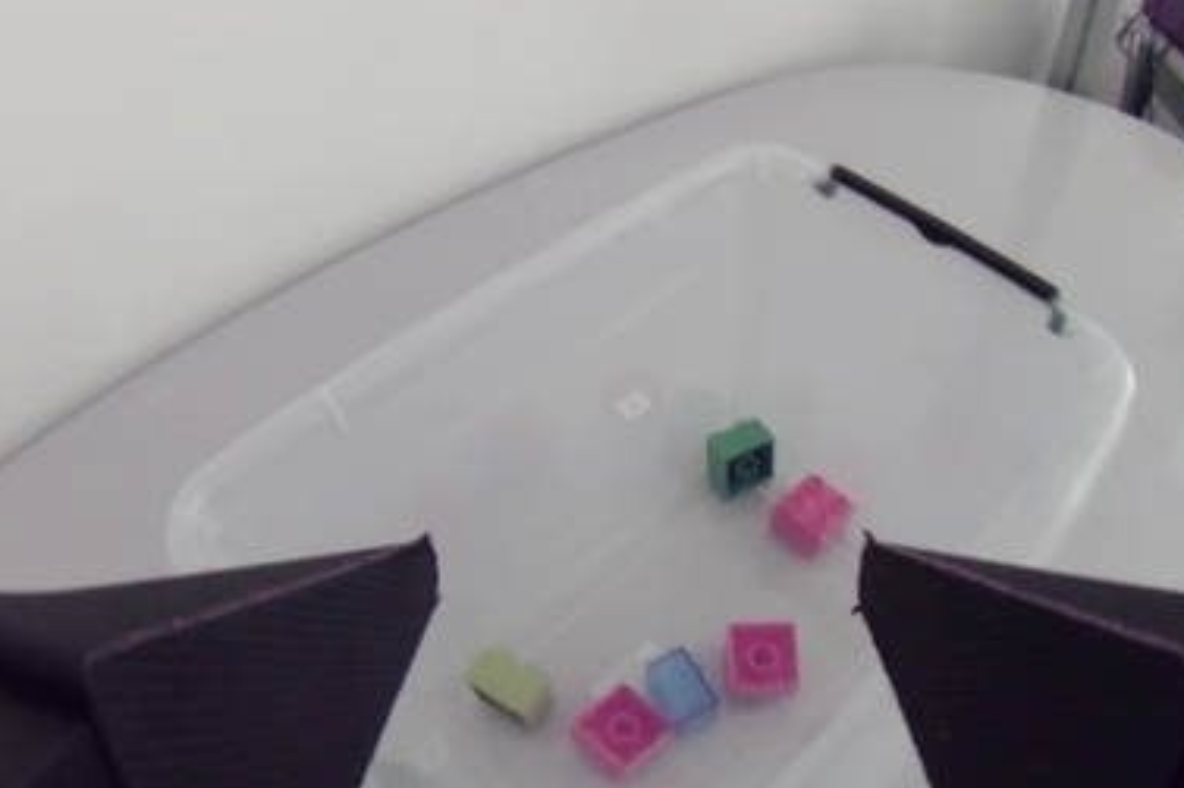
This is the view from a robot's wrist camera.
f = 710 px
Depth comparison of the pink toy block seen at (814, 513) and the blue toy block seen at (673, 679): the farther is the pink toy block.
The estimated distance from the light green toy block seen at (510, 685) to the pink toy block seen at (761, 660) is 11.2 centimetres.
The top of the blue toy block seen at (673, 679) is 3.0 centimetres above the table.
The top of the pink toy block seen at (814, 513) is 2.2 centimetres above the table.
